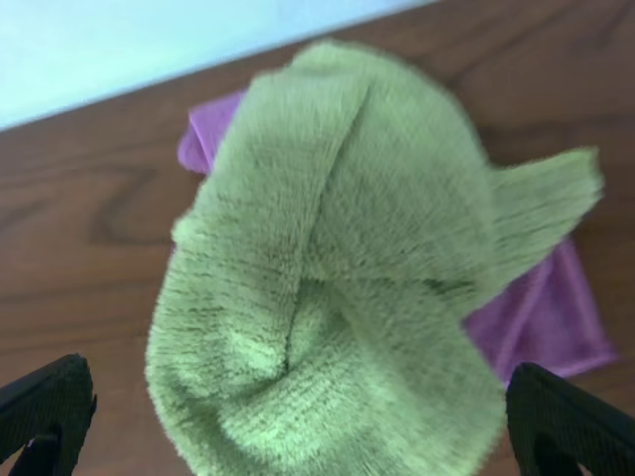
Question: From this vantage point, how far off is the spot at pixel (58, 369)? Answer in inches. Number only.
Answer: 3

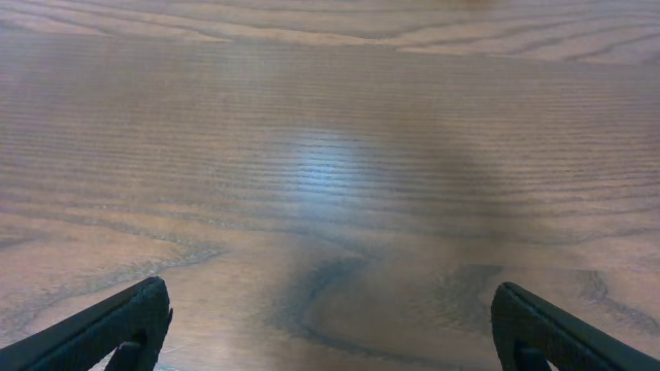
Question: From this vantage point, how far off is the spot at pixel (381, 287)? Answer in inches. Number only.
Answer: 7

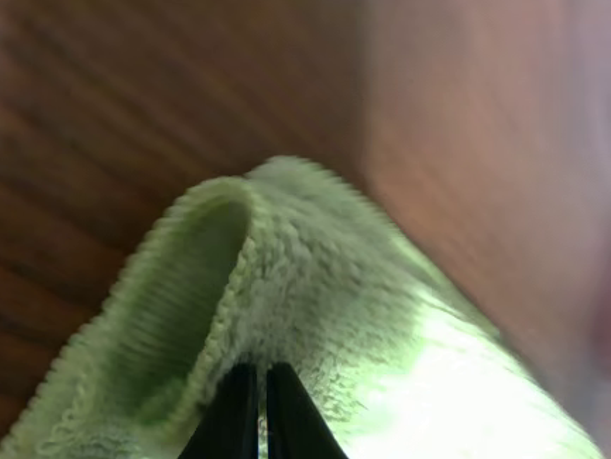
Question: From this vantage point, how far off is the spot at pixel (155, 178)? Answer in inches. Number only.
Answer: 4

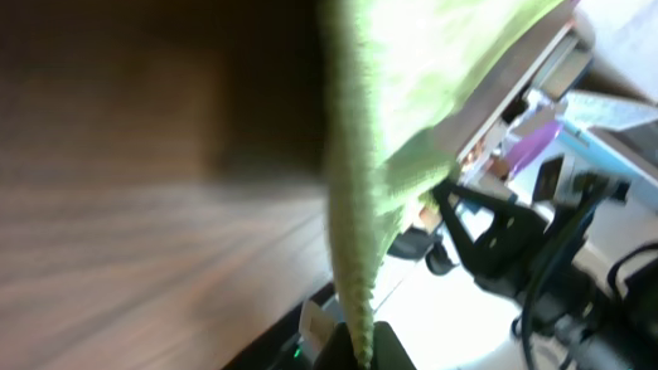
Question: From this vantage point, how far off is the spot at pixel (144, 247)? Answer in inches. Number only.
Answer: 5

